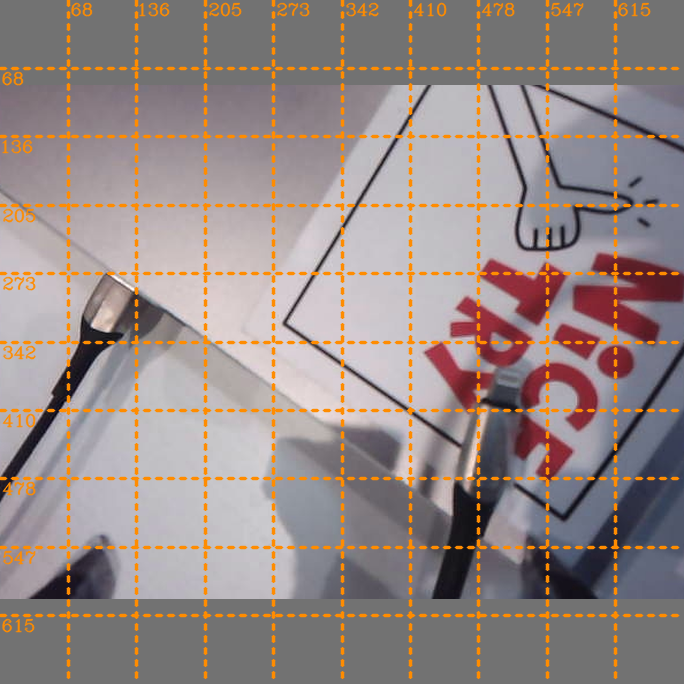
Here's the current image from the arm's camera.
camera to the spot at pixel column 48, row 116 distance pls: The spot at pixel column 48, row 116 sits about 161 millimetres away.
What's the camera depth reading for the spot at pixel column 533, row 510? I'd say 106 millimetres.
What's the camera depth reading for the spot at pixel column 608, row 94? Approximately 111 millimetres.
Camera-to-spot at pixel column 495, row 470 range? Roughly 103 millimetres.
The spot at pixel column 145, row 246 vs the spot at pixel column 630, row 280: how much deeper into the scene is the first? Depth difference is 39 millimetres.
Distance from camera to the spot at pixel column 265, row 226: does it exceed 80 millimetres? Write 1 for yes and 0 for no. 1
